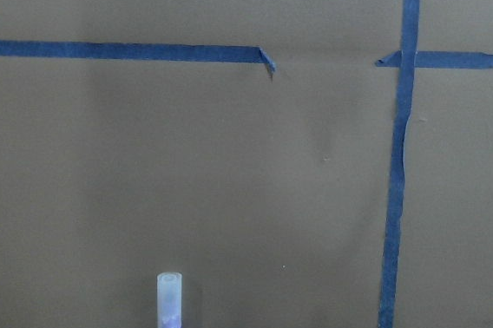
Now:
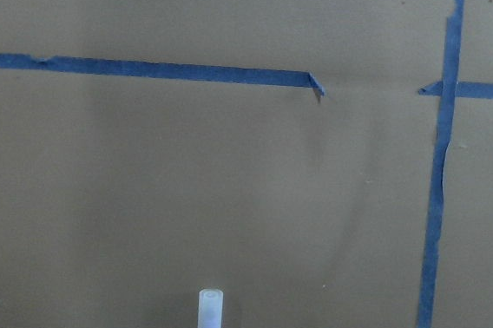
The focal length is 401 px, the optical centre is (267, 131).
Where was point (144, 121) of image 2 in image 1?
[91, 103]
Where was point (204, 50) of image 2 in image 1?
[148, 27]
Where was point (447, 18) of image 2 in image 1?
out of view
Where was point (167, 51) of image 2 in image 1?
[109, 29]
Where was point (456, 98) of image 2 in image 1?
[416, 69]
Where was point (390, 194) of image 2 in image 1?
[348, 172]
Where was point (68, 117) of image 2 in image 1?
[13, 102]
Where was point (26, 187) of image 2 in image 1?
out of view
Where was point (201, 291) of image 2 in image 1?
[160, 275]
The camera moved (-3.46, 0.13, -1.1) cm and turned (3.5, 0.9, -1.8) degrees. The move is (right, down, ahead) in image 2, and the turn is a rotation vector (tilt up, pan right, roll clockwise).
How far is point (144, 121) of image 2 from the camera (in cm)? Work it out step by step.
In image 1: (91, 103)
Lens distortion: small
With the camera's turn undone = (91, 103) rotated by (-3.5, -0.9, 1.8) degrees = (85, 122)
Parallax in x = 85 - 144 = -59 px
Pixels from centre = 85 - 267 = -182 px
Depth = (focal length * move right - pixels from centre * move ahead) / parallax = (401 * (-3.46) - (-182) * (-1.1)) / (-59) = (-1387.46 - 200.2) / (-59) = -1587.66 / (-59) = 26.9 cm
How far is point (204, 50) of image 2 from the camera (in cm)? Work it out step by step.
In image 1: (148, 27)
Lens distortion: small
With the camera's turn undone = (148, 27) rotated by (-3.5, -0.9, 1.8) degrees = (146, 49)
Parallax in x = 146 - 204 = -58 px
Pixels from centre = 146 - 267 = -121 px
Depth = (focal length * move right - pixels from centre * move ahead) / parallax = (401 * (-3.46) - (-121) * (-1.1)) / (-58) = (-1387.46 - 133.1) / (-58) = -1520.56 / (-58) = 26.2 cm
